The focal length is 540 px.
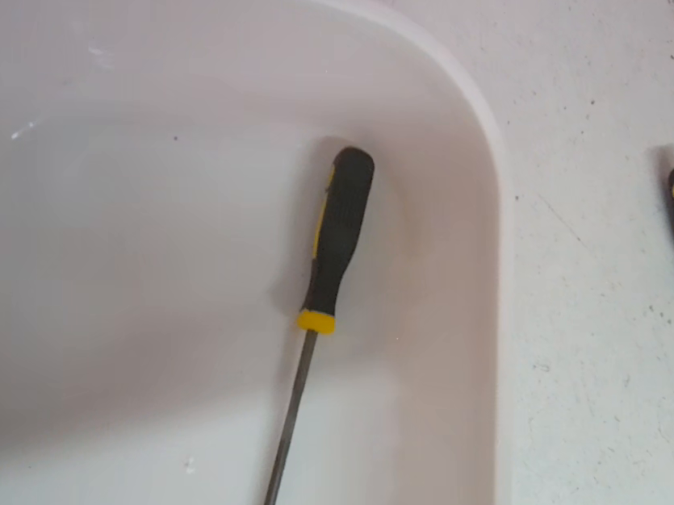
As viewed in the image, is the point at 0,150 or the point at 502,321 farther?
the point at 0,150

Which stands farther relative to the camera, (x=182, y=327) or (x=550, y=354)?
(x=550, y=354)

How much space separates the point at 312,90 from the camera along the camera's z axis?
0.180 meters

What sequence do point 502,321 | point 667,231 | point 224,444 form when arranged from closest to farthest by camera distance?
1. point 502,321
2. point 224,444
3. point 667,231

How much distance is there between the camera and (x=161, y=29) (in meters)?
0.162

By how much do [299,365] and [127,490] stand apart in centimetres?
6.6

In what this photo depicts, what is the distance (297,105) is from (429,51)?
53 millimetres

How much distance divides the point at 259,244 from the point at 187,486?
8.1 centimetres

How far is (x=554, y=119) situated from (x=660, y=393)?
12.4 cm

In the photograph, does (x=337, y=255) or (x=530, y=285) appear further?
(x=530, y=285)

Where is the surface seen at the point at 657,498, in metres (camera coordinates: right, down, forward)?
(0.141, 0.101, 0.217)

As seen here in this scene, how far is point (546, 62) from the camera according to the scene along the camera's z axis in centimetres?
24.6

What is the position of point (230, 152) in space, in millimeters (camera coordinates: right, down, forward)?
(-37, -32, 199)

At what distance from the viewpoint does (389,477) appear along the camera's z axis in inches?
7.50

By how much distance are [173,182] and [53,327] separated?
5.8cm

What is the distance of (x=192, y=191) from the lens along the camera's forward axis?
0.637 ft

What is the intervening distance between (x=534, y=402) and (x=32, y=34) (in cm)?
20.5

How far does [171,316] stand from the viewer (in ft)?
0.608

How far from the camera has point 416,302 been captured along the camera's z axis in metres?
0.199

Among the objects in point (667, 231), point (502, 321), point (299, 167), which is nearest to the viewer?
point (502, 321)

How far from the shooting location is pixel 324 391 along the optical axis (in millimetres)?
192

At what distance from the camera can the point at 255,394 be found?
0.186 meters

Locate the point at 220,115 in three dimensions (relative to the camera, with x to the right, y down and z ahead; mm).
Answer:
(-39, -43, 196)
